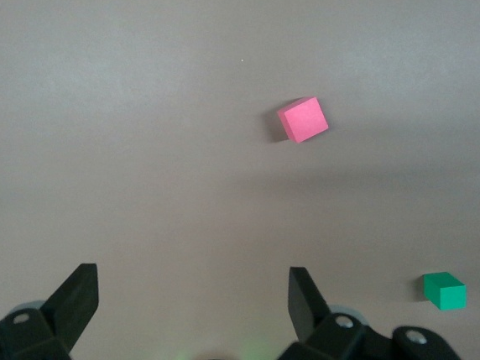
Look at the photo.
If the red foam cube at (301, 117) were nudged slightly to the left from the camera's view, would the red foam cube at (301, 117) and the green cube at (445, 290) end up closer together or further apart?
Further apart.
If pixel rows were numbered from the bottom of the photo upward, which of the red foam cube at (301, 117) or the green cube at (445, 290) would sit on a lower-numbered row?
The green cube.
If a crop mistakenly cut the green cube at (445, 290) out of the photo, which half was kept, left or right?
Left.
